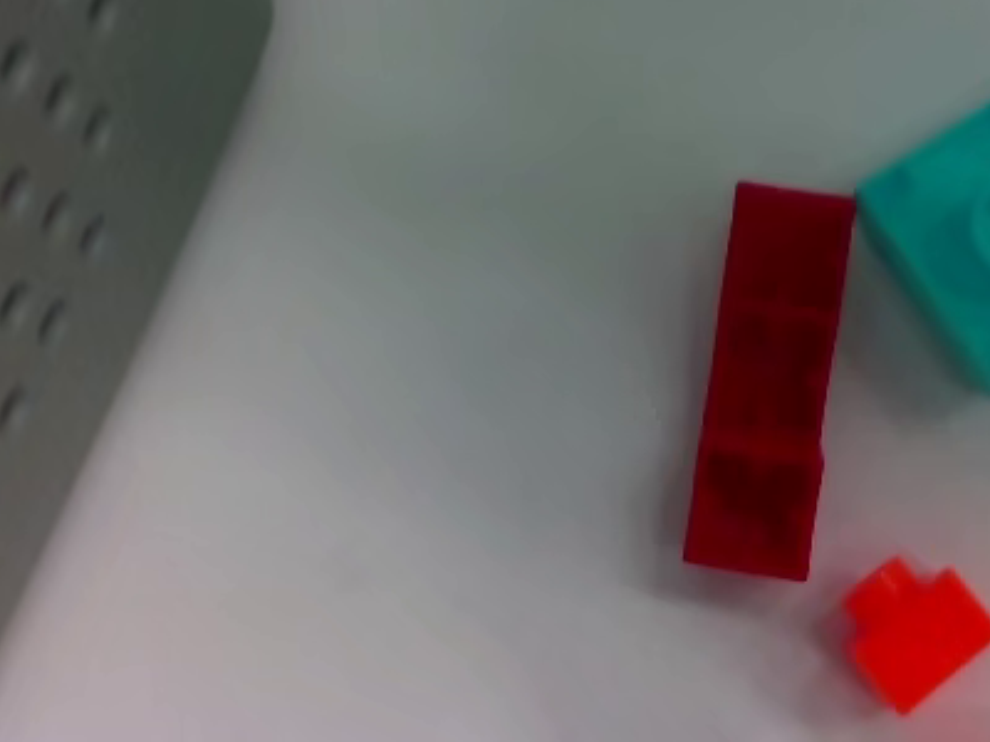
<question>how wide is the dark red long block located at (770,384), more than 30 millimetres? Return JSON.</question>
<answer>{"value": false}</answer>
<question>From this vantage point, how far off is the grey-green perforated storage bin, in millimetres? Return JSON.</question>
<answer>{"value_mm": 147}</answer>
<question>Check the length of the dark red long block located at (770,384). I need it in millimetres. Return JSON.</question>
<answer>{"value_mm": 48}</answer>
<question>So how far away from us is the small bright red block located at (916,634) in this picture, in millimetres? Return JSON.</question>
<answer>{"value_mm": 180}</answer>
